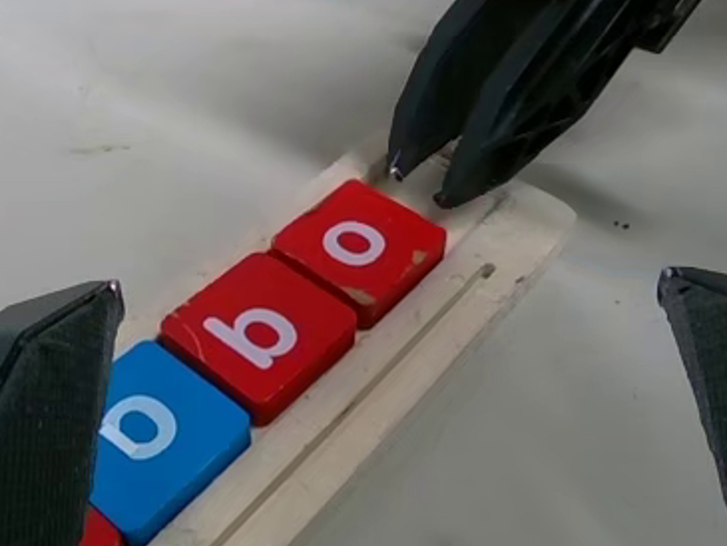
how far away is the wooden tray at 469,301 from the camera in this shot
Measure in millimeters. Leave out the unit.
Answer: 178
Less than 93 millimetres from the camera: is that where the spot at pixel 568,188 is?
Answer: No.
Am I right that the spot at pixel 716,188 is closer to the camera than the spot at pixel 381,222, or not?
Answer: No.
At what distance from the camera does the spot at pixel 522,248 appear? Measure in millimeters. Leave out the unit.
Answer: 192
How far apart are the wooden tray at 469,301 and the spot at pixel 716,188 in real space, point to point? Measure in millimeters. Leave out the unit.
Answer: 88
